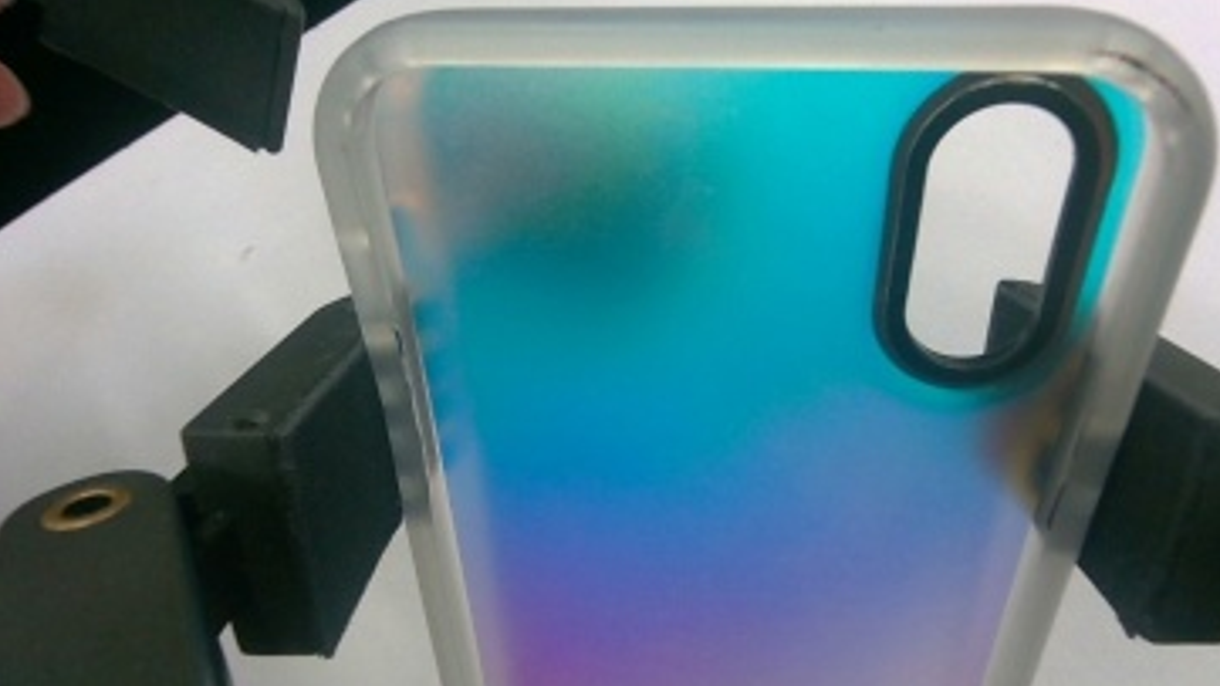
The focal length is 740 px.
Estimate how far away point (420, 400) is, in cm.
8.1
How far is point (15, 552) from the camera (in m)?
0.06
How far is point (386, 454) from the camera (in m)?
0.08
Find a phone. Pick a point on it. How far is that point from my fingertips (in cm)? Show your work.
Where the fingertips would meet: at (709, 383), depth ≈ 11.2 cm
Phone: at (704, 343), depth ≈ 7.7 cm
Forward = object depth − fingertip depth = 7.7 − 11.2 = -3.5 cm
Right of the fingertips ≈ -0.3 cm
Down from the fingertips ≈ -0.6 cm
Total distance = √(forward² + right² + down²) = √((-3.5)² + (-0.3)² + (-0.6)²) = 3.6 cm
